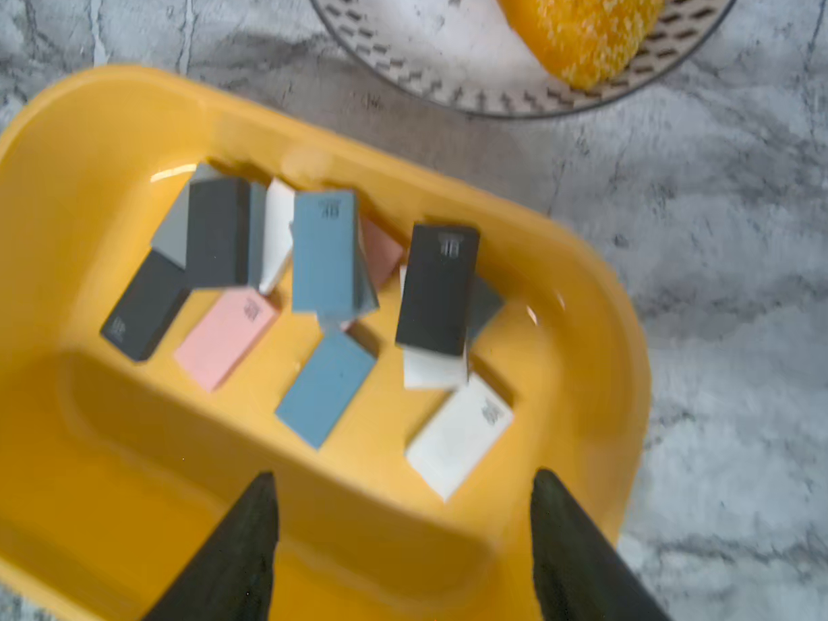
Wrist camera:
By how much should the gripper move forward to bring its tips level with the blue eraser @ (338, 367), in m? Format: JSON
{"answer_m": 0.092}
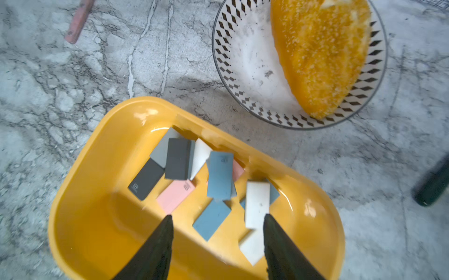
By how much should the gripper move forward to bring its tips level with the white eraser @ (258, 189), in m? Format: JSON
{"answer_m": 0.068}
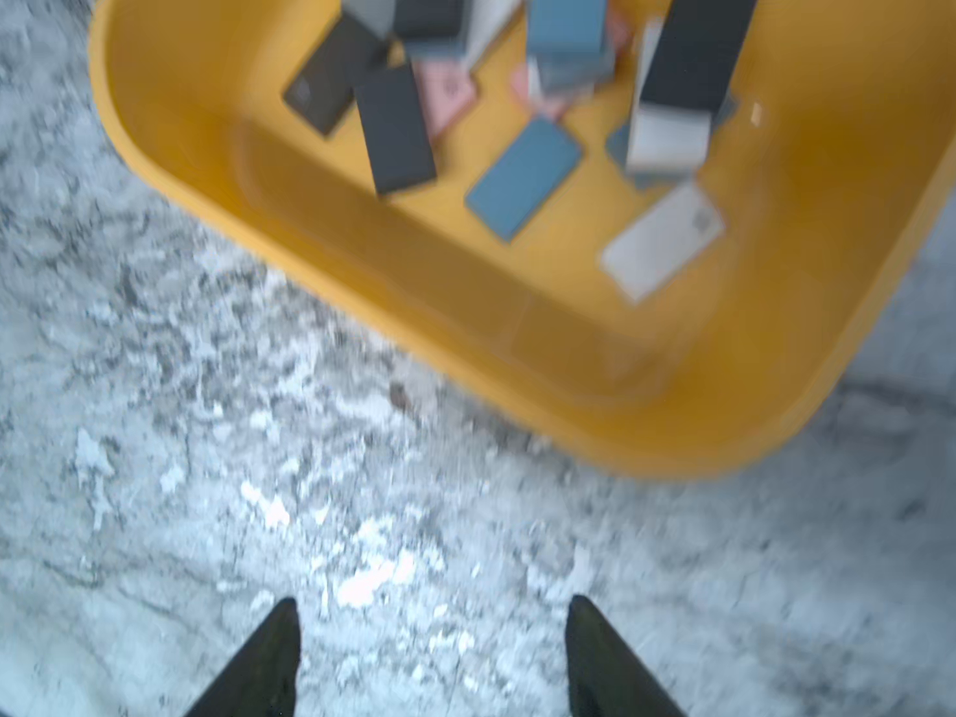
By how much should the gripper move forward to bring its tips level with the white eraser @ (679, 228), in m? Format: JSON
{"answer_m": 0.117}
